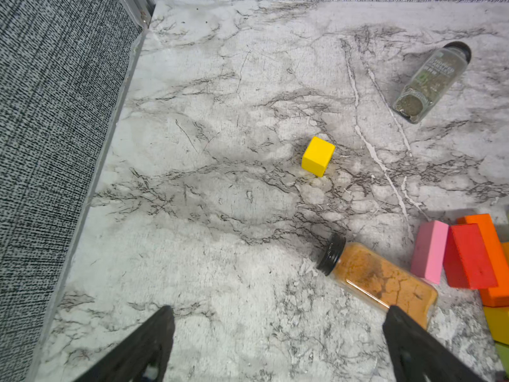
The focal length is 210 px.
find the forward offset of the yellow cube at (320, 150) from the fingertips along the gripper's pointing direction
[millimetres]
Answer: That'd be 183 mm.
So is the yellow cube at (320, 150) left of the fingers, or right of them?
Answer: Right, as far as I can tell.
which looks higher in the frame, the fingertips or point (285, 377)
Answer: In the frame, the fingertips appear higher than point (285, 377).
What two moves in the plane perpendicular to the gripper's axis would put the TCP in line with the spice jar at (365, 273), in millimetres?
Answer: It's 84 mm to the right and 64 mm down in the gripper's frame.
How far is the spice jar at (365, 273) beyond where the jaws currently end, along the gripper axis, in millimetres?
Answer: 85 mm from the fingertips.
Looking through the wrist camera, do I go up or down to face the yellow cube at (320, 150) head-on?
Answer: Up.
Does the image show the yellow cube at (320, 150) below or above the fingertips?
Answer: In the image, the yellow cube at (320, 150) is above the fingertips.
